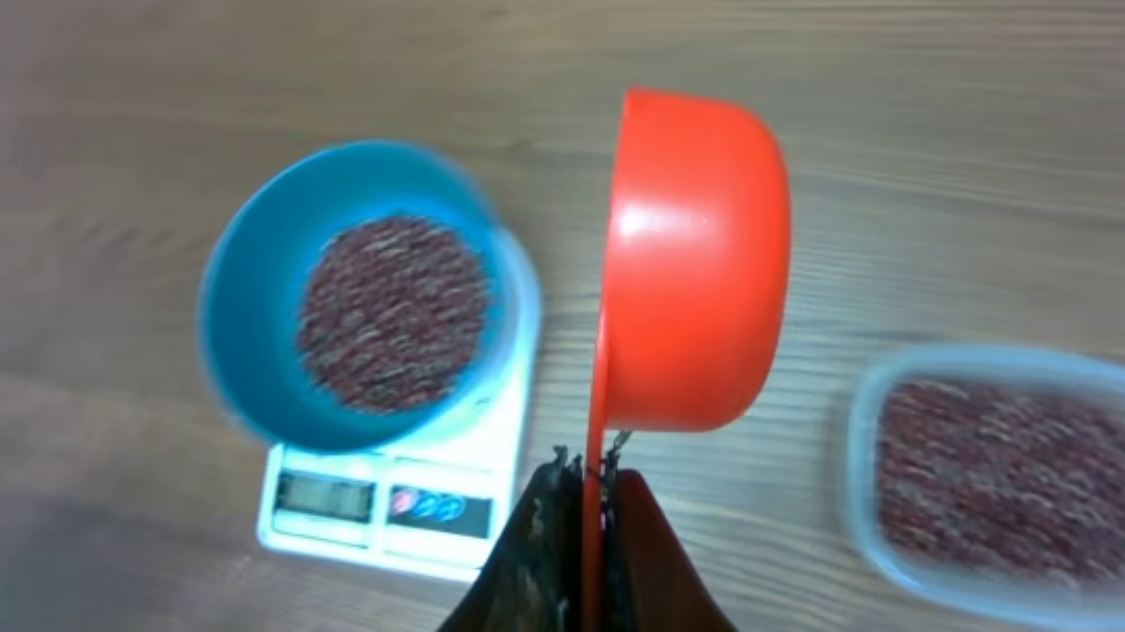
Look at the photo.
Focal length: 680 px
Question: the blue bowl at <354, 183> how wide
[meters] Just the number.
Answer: 0.16

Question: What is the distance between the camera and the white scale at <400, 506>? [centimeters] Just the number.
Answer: 40

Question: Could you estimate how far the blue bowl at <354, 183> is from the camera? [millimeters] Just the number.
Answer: 398

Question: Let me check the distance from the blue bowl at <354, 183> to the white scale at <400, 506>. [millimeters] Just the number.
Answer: 193

